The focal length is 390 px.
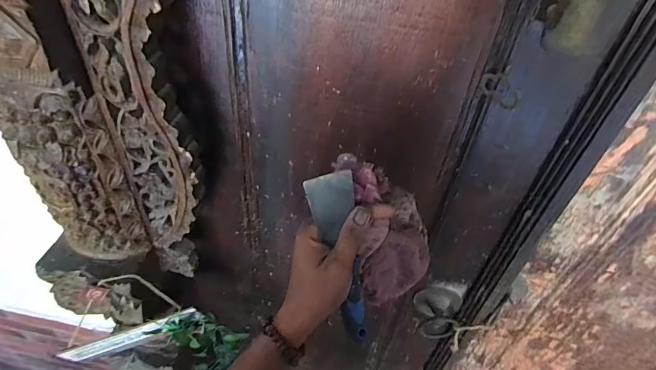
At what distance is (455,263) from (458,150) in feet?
0.824

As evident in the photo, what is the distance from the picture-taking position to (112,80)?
46.5cm

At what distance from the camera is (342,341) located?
1092mm

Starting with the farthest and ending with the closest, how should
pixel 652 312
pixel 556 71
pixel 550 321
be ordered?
pixel 550 321 > pixel 652 312 > pixel 556 71

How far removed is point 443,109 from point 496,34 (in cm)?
10.9

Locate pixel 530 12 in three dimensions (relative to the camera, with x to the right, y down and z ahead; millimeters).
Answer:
(219, -187, 424)

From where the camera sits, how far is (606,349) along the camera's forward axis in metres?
0.856

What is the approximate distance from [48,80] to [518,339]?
1039mm

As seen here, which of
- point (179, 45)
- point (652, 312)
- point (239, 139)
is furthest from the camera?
point (652, 312)

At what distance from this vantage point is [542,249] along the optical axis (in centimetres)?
74.6

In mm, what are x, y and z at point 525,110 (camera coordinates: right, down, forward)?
(252, -94, 499)

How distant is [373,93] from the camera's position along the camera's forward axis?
52.5 centimetres

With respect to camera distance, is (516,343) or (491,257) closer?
(491,257)

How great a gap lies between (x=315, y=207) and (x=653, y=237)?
0.622 meters

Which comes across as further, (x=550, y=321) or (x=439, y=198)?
(x=550, y=321)

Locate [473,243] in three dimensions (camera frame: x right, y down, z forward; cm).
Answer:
(25.0, 10.0, 67.2)

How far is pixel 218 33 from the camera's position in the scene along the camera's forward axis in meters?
0.502

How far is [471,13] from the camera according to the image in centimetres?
43.8

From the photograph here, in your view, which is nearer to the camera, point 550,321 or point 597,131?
point 597,131

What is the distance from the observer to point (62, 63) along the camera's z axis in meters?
0.424

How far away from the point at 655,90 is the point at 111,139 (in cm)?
73.7

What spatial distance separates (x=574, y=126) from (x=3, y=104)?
0.694 meters

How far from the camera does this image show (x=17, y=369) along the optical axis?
130.9cm
